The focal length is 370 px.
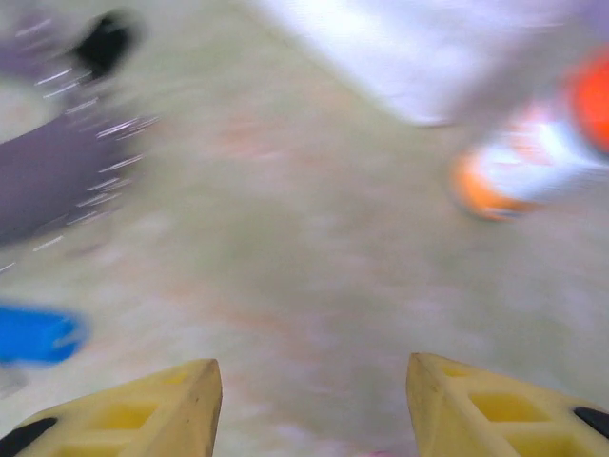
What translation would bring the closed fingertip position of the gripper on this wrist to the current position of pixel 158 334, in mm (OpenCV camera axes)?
(-73, 14, 83)

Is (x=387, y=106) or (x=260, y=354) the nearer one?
(x=260, y=354)

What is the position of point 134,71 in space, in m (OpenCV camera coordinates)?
(-0.100, -0.092, 0.214)

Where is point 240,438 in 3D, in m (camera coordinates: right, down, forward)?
(-0.031, 0.098, 0.173)

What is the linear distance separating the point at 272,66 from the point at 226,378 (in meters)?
0.191

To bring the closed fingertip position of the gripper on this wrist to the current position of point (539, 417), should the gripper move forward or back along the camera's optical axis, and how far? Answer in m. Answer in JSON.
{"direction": "back", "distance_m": 0.029}

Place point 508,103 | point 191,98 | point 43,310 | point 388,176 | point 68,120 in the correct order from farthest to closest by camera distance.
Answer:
point 508,103 → point 388,176 → point 191,98 → point 68,120 → point 43,310

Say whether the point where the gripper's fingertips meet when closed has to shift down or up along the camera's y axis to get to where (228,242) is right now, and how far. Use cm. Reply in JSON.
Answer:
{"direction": "up", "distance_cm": 2.9}

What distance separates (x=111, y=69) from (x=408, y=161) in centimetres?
19.1

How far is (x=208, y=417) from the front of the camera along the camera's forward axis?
85 mm

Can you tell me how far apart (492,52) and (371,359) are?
0.177 metres

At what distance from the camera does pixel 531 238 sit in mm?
261

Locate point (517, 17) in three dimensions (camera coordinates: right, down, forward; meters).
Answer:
(0.105, -0.106, 0.184)

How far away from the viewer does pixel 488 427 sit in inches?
2.32

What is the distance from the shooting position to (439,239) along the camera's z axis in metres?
0.239

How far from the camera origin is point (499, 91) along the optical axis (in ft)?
0.986

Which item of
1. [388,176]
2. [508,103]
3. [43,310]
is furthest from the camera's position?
[508,103]

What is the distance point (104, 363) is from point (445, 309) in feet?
0.609

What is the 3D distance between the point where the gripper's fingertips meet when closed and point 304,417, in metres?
0.107

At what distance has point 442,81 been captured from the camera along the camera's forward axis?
8.67 inches

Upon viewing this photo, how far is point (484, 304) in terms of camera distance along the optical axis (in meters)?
0.234

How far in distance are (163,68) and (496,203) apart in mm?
220

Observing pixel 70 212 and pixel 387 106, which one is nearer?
pixel 70 212

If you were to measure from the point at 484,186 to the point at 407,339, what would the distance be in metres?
0.106

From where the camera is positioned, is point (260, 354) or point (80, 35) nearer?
point (260, 354)

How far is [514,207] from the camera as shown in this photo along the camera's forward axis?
0.226 metres

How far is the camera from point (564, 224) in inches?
10.83
